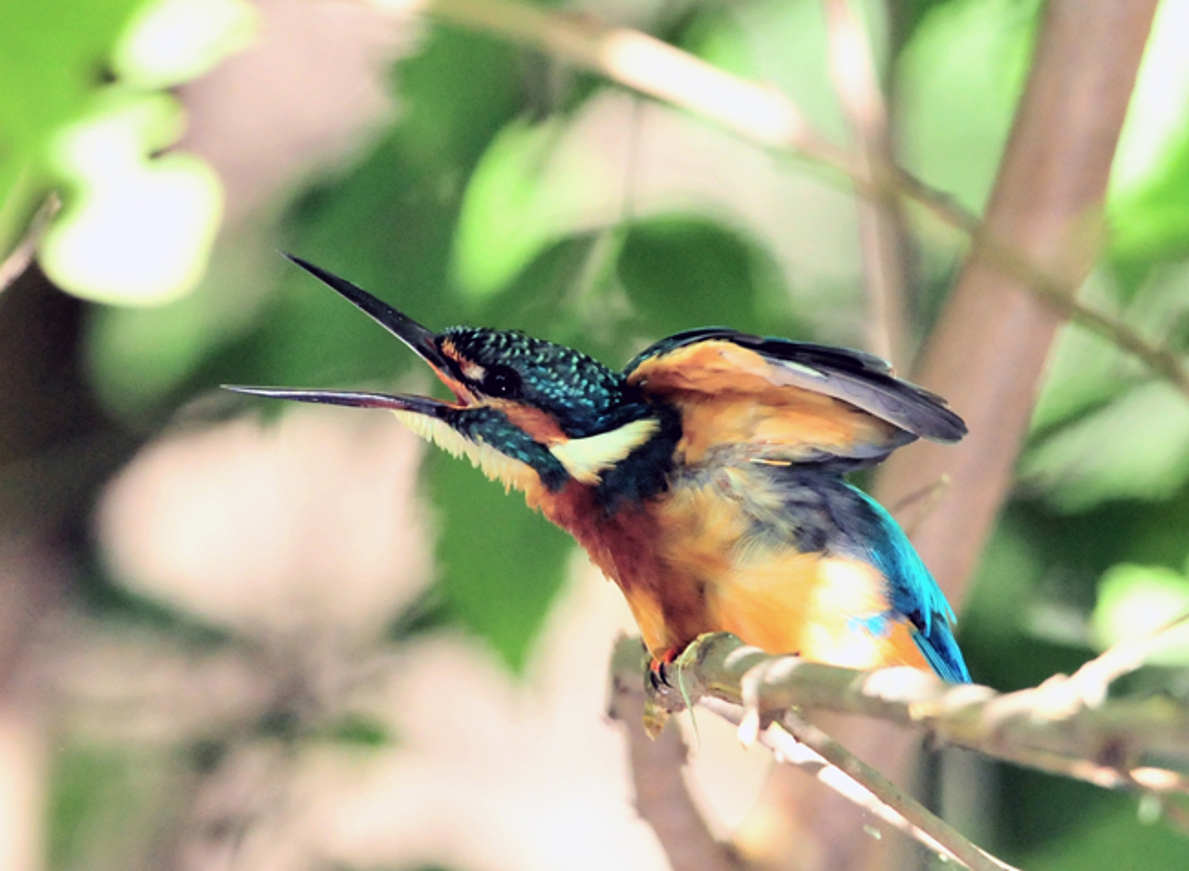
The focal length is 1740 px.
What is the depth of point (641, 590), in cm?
33.9
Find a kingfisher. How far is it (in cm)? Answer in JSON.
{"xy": [701, 480], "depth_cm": 33.7}
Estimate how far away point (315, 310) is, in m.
0.431
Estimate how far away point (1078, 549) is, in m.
0.480
